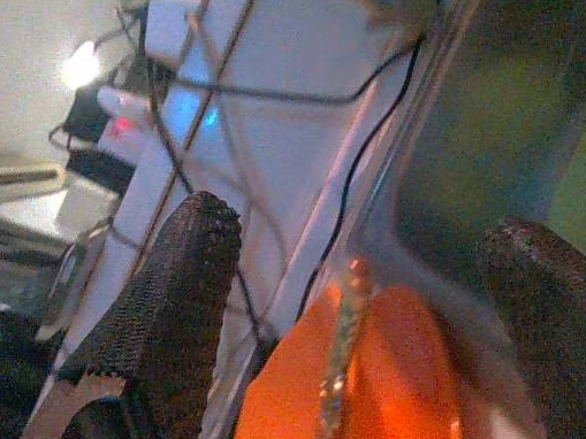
The distance between the lens and point (85, 402) is 59 mm.
The straight-line distance between point (85, 402) and point (489, 241) is 78 mm.
From the viewpoint of this photo, point (269, 122) is 500 mm away.
From where the picture was taken, point (489, 241) is about 96 mm away.
In camera coordinates, point (155, 303) has a depth of 69 mm.
Point (269, 122) and point (155, 303) sit about 446 mm from each other.
